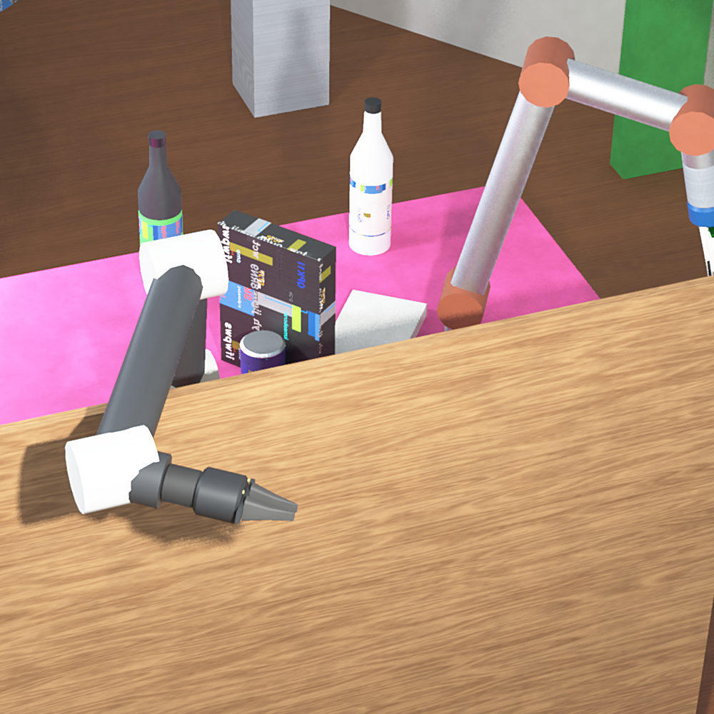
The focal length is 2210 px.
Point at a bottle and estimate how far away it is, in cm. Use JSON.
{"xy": [370, 186], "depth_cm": 394.4}
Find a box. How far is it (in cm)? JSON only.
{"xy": [276, 288], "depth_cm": 360.6}
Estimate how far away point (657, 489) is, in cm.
355.4
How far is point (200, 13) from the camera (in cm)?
658.4
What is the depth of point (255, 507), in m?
2.889
